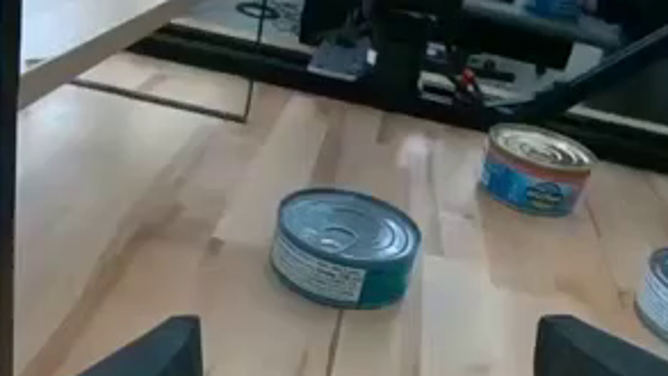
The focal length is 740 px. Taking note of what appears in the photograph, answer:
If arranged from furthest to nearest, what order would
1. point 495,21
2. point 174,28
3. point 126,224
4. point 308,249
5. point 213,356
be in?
point 495,21 → point 174,28 → point 126,224 → point 308,249 → point 213,356

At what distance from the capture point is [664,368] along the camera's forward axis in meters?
0.085

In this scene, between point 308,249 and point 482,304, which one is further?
point 482,304

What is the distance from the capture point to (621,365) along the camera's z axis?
0.086 m

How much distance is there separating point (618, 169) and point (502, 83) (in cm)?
19.9

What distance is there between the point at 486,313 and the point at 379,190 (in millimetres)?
160

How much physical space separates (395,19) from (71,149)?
0.341 m

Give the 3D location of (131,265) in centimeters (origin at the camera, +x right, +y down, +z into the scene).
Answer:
(-11.3, 4.3, 40.5)

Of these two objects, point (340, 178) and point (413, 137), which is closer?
point (340, 178)

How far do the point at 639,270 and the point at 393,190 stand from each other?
0.611ft

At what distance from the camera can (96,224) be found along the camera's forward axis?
0.438 m

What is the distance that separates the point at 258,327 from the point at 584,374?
0.987 feet

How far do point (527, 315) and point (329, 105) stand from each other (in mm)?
340

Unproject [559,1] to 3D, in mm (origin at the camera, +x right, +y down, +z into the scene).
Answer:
(314, -260, 1053)

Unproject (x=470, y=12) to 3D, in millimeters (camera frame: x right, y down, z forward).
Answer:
(183, -236, 1016)

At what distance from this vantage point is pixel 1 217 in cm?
22.9

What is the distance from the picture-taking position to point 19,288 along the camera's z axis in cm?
36.7

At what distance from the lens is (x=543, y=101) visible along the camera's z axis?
734mm

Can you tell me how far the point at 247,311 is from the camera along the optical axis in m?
0.389

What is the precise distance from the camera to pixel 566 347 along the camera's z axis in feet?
0.313

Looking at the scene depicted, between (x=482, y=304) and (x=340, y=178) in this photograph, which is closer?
(x=482, y=304)

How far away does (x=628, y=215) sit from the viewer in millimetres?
622

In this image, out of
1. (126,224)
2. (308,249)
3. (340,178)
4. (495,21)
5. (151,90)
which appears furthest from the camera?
(495,21)
